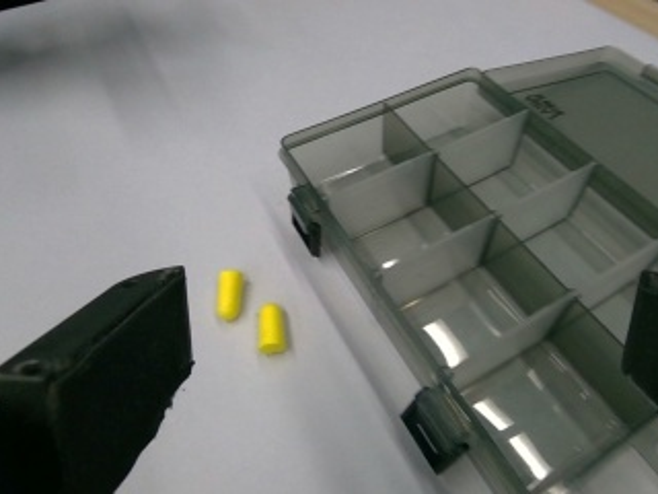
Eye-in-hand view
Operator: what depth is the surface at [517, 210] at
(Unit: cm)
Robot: 20.6 centimetres.
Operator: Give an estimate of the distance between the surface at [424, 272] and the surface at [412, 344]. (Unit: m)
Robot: 0.042 metres.
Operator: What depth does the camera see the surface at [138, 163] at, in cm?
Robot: 30.2 centimetres.
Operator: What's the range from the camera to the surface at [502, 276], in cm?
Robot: 21.4 centimetres.
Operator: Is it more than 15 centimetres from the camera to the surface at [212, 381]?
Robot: Yes.
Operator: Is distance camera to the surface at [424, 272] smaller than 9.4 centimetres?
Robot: No.
